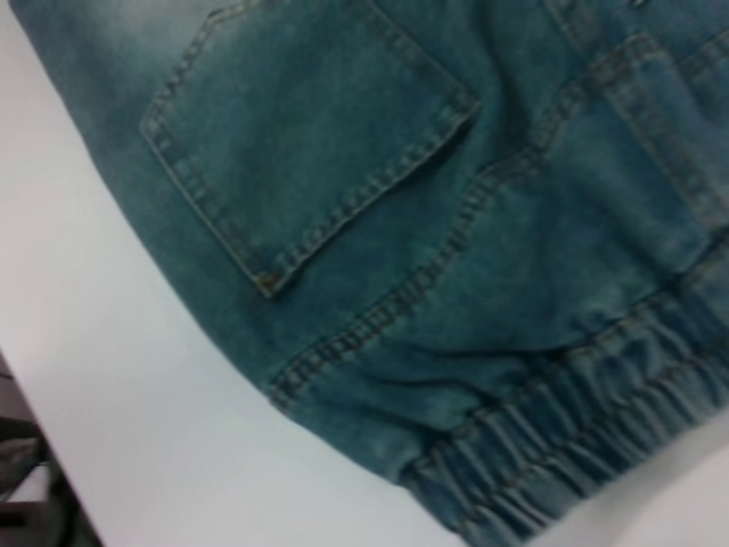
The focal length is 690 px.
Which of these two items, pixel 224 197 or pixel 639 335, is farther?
pixel 224 197

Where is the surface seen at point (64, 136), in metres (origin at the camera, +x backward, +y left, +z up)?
(-0.344, 0.152, 0.069)

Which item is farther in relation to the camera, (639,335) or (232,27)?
(232,27)

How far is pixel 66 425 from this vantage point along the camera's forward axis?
0.297 meters

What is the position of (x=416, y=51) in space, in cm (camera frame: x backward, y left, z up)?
(-29.7, -1.9, 9.6)

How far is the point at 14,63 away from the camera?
366mm

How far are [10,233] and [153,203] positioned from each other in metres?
0.078

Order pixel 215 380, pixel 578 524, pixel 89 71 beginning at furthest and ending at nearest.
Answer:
pixel 89 71 → pixel 215 380 → pixel 578 524

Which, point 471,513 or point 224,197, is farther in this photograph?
point 224,197

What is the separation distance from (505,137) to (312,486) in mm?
154

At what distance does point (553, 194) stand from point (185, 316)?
0.527 feet

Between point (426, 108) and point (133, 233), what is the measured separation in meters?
0.144

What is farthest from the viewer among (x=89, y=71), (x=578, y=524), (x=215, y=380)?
(x=89, y=71)

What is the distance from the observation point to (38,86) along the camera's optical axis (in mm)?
357

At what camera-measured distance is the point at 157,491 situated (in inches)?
10.92

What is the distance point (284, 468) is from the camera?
0.877ft

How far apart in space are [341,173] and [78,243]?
0.131 m

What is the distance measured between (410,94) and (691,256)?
0.128 meters

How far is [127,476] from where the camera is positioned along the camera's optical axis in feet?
0.927

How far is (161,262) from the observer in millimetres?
305

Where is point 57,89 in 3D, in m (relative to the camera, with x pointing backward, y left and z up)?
(-0.353, 0.159, 0.094)

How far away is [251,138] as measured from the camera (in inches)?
12.16

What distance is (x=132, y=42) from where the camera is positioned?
0.346 m
